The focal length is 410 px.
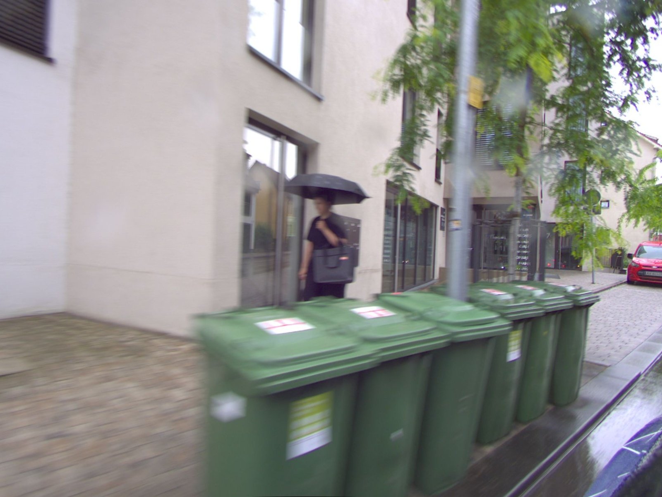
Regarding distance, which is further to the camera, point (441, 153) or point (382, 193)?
point (382, 193)

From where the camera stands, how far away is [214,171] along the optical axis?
181 inches

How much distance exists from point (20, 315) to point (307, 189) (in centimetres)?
423

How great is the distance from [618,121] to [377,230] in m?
4.92

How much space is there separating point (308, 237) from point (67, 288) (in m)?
3.84

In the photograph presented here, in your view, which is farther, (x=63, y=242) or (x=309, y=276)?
(x=63, y=242)

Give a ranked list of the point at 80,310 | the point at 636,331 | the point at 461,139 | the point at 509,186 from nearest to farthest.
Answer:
the point at 461,139
the point at 80,310
the point at 636,331
the point at 509,186

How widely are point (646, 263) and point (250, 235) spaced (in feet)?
55.3

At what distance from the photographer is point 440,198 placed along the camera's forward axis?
14.5 m

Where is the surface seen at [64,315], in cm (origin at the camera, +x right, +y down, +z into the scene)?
(-375, 91, 557)

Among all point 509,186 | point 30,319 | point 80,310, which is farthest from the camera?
point 509,186

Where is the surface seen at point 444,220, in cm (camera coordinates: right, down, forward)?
(410, -99, 1520)

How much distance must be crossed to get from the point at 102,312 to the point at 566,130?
21.0 ft

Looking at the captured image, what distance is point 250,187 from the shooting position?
7740 millimetres

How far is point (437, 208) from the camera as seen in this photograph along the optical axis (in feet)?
48.2

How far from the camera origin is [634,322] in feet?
28.5

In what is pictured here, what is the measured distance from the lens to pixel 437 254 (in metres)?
14.6

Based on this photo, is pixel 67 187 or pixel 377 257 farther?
pixel 377 257

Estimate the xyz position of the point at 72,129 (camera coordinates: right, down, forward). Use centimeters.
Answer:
(-386, -171, 588)

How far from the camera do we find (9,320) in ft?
16.5

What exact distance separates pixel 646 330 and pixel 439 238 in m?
7.26

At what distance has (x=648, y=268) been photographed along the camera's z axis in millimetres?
16980

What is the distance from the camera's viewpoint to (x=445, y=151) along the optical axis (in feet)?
18.5
